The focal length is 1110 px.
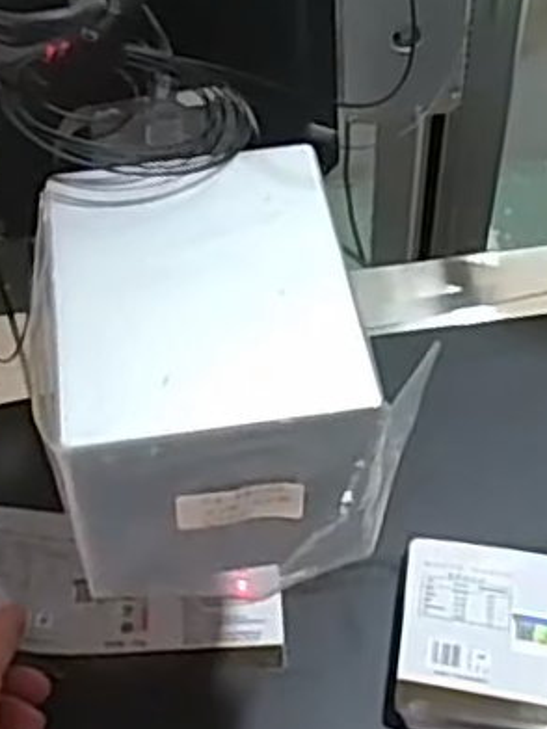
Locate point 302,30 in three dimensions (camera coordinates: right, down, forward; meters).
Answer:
(0.012, -0.137, 0.444)

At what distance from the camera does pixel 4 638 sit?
52.9cm

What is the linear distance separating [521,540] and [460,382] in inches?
3.36

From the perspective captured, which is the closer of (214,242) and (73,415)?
(73,415)

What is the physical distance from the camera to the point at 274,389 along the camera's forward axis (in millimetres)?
332

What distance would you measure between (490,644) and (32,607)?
219mm

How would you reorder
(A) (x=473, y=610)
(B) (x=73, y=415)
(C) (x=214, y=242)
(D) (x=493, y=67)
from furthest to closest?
(D) (x=493, y=67) → (A) (x=473, y=610) → (C) (x=214, y=242) → (B) (x=73, y=415)

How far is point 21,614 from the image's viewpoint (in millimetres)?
547

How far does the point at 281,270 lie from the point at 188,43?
12.8cm

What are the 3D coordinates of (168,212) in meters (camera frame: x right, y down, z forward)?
(-0.035, -0.051, 0.371)

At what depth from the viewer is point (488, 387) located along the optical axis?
23.98 inches

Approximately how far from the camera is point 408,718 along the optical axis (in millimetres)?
527

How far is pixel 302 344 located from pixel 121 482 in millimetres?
68

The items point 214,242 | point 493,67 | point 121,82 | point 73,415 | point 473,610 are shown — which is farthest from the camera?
point 493,67

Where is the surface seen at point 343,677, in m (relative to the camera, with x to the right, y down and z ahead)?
(0.032, 0.145, 0.549)

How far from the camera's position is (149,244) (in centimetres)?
36.2

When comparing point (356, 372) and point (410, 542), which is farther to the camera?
point (410, 542)

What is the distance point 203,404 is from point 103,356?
0.114 ft

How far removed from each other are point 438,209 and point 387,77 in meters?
0.248

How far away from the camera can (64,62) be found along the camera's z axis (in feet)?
1.359

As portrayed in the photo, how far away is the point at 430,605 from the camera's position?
0.546 m

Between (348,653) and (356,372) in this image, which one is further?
(348,653)

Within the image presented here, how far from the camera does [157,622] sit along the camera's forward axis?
56.6 centimetres
